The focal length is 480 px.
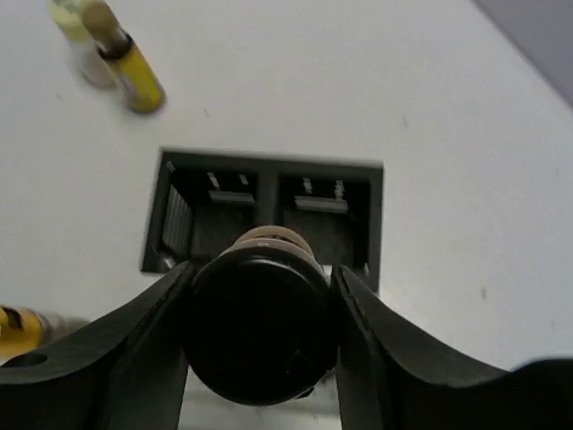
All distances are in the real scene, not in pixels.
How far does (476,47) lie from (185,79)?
0.36 meters

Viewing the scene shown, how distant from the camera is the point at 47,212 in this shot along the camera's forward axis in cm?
53.7

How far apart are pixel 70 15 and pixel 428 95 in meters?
0.40

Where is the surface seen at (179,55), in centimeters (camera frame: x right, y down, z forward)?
(-13.4, -20.1, 59.7)

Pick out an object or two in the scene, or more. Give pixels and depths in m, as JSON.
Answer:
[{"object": "dark-capped bottle", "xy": [258, 330], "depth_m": 0.122}]

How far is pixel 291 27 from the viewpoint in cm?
60.7

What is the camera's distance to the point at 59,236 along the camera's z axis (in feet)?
1.73

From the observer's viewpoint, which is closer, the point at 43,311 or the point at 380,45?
the point at 43,311

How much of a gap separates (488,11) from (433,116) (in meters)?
0.15

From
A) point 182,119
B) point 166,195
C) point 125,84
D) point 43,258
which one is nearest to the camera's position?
point 166,195

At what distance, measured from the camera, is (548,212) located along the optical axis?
523 mm

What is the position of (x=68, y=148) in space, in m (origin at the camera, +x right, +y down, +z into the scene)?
(-0.259, -0.079, 0.561)

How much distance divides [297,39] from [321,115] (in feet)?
0.37

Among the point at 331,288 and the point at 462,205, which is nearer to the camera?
the point at 331,288

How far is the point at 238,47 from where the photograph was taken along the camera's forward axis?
59.9cm

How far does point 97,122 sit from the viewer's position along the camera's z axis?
57.0 cm

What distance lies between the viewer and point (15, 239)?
52.8 centimetres

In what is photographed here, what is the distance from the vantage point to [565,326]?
48.5 cm
